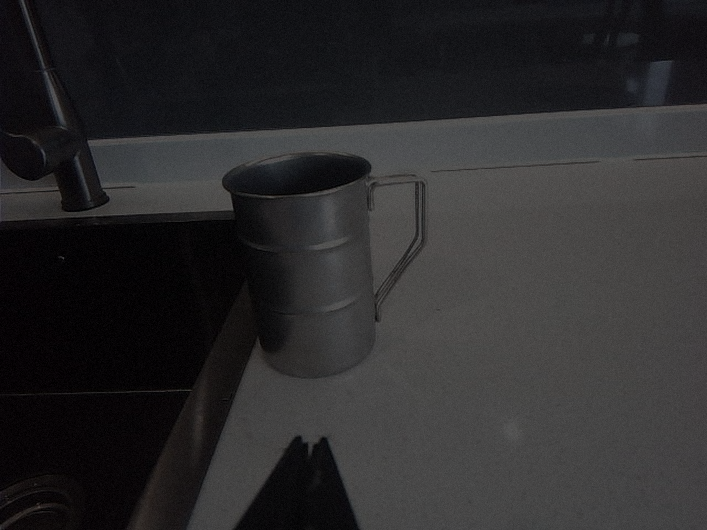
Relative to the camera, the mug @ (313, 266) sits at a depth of 24.2cm.
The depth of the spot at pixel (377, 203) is 50.4cm.
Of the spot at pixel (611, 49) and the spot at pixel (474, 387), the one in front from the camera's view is the spot at pixel (474, 387).
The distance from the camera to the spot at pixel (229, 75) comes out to 56.6cm.
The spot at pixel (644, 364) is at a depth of 26.8cm.
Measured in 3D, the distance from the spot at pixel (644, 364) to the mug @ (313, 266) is 18.3cm.
